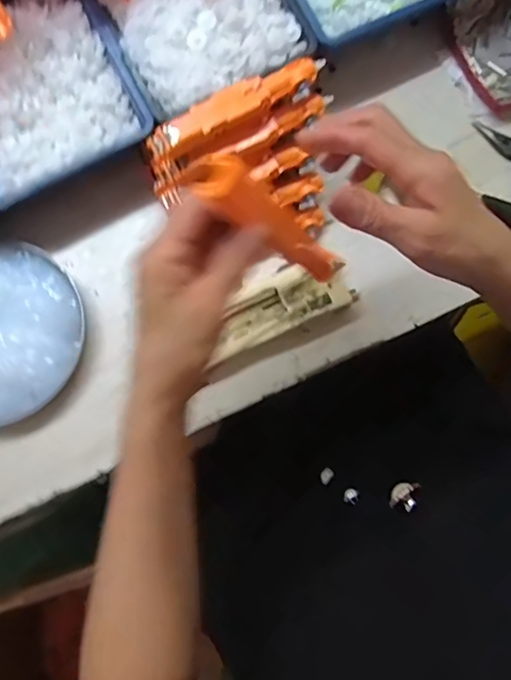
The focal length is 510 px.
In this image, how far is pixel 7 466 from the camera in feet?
1.296

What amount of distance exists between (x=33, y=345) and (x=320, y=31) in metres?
0.338

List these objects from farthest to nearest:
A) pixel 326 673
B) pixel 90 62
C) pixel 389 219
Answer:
pixel 326 673
pixel 90 62
pixel 389 219

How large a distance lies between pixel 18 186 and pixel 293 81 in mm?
220

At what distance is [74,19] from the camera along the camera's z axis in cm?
38.5

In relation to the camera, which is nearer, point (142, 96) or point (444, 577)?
point (142, 96)

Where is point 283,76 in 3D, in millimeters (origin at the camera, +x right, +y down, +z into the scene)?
(20, -188, 362)

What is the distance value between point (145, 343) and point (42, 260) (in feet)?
0.669

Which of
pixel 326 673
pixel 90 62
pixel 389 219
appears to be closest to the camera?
pixel 389 219

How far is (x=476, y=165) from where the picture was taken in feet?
1.474

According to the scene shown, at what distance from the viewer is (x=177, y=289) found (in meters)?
0.252

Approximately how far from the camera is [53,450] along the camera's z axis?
1.317ft

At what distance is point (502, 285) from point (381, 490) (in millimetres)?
370

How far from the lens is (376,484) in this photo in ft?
1.981

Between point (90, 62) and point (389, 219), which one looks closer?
point (389, 219)

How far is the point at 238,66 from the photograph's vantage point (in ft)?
1.326

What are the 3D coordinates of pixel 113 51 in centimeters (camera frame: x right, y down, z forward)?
(-11.2, -22.6, 39.0)

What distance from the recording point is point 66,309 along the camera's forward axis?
1.313ft

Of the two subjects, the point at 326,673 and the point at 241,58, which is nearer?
the point at 241,58

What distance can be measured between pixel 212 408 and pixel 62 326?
135 mm

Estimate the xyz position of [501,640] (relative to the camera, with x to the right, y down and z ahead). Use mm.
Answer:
(243, 298, 534)

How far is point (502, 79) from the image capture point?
0.463 metres
